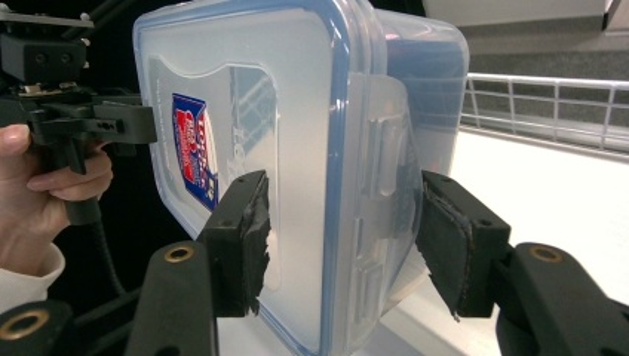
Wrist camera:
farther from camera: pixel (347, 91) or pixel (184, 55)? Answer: Pixel (184, 55)
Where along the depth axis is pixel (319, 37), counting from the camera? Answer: 7.4 centimetres
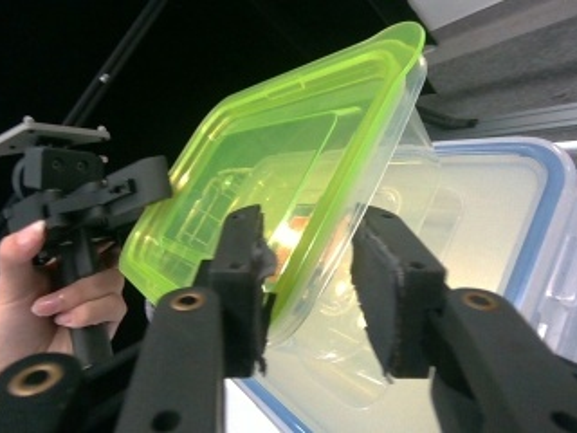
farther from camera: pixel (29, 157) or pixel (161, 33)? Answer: Pixel (161, 33)
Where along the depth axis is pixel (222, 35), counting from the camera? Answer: 123.4 centimetres
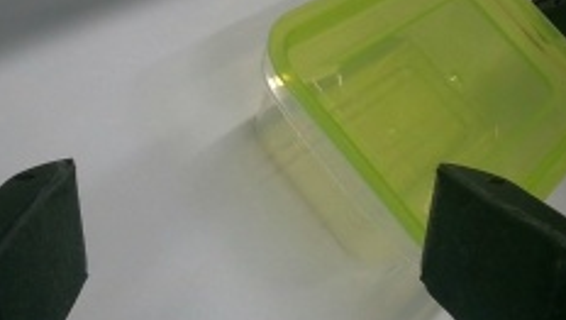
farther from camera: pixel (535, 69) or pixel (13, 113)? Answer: Pixel (535, 69)
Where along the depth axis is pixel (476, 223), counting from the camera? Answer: 9.4 centimetres
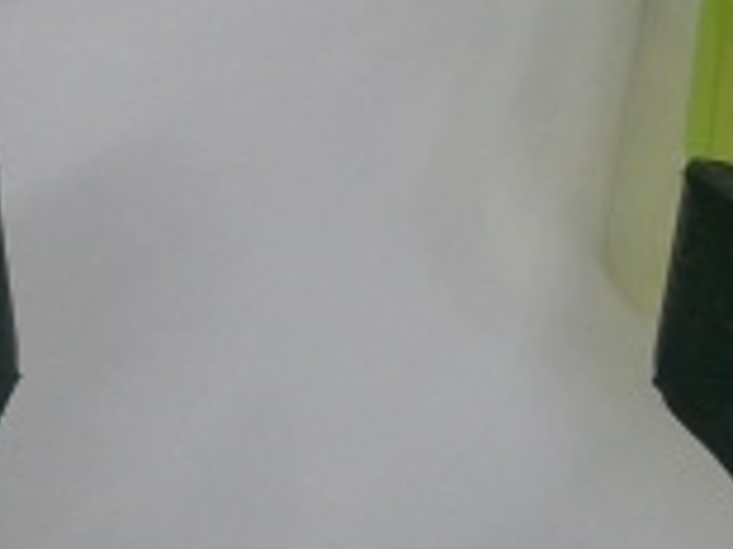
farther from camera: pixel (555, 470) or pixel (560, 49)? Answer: Pixel (560, 49)
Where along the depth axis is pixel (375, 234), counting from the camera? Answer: 24.1 centimetres
